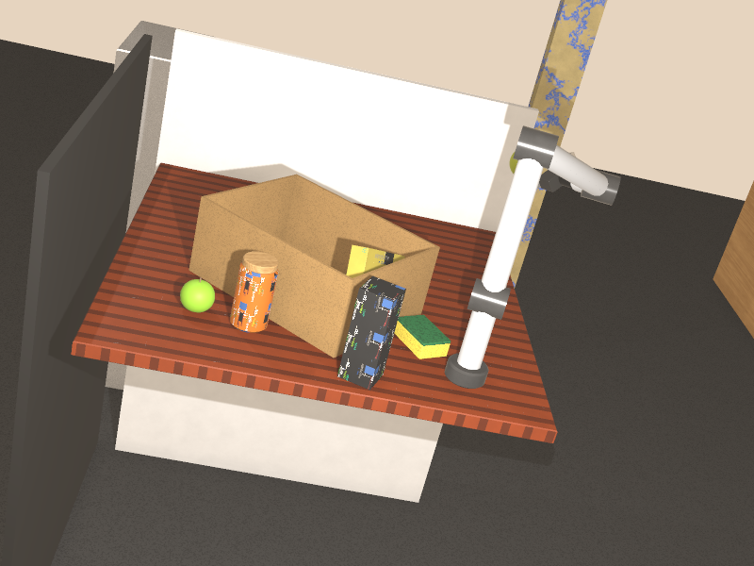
**Question:** Is it the sponge seen at [421, 337] or point [381, 199] that's closer to the camera?
**Answer:** the sponge seen at [421, 337]

**Question:** Estimate how far from the lens the box seen at [370, 332] is. Round it.
**Answer:** 189 centimeters

**Question:** Is the jar seen at [254, 291] out past 290 centimeters from the camera? Yes or no?
**Answer:** no

**Question:** Find the real distance, not the image one, between the box seen at [370, 332] and the jar seen at [254, 291]. Round it.
**Answer:** 25 centimeters

**Question:** the camera and point [515, 221] less than 400 centimeters apart? Yes or no?
**Answer:** yes

**Question:** So how far away from us is point [400, 326] in this picture? Round it.
**Answer:** 213 centimeters

